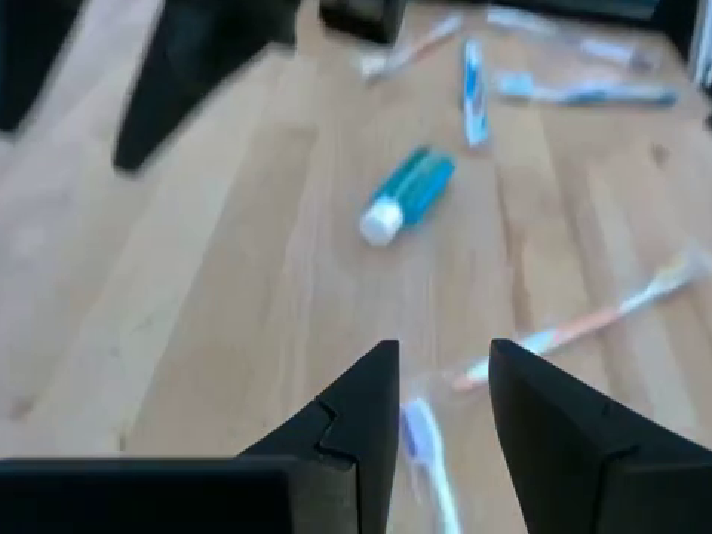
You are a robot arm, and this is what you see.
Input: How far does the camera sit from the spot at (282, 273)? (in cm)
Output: 28.7 cm
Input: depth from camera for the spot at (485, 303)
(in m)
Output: 0.279 m
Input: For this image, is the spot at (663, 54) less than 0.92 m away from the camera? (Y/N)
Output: Y
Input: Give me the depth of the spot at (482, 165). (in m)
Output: 0.363 m
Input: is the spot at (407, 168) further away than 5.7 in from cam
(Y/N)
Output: Y
